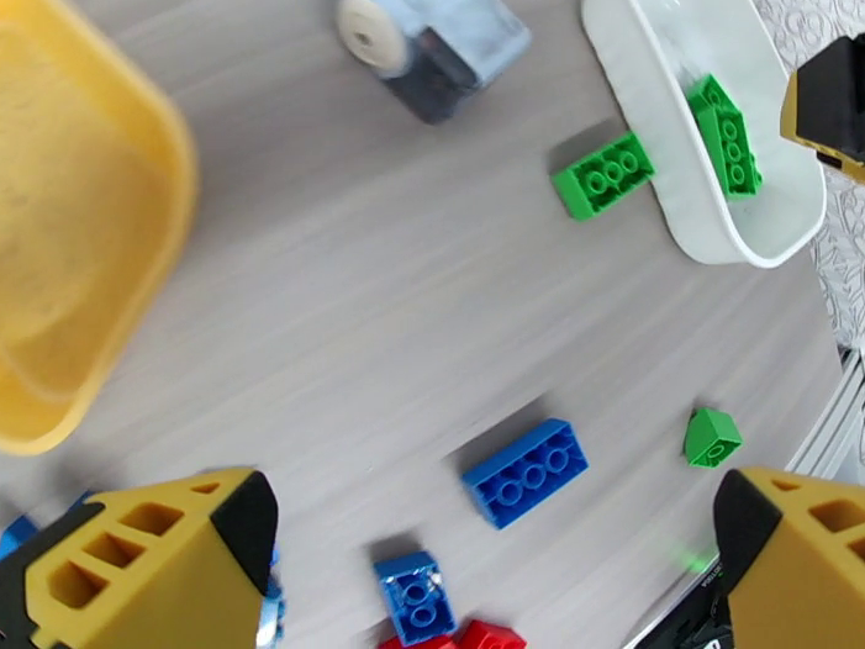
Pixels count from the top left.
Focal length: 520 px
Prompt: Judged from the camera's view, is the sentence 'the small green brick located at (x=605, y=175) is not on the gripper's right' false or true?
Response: false

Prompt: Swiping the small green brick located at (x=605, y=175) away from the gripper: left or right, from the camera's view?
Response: right

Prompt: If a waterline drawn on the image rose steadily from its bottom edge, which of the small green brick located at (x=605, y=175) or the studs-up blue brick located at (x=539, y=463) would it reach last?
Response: the small green brick

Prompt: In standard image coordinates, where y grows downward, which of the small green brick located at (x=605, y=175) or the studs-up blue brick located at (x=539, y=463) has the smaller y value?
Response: the small green brick

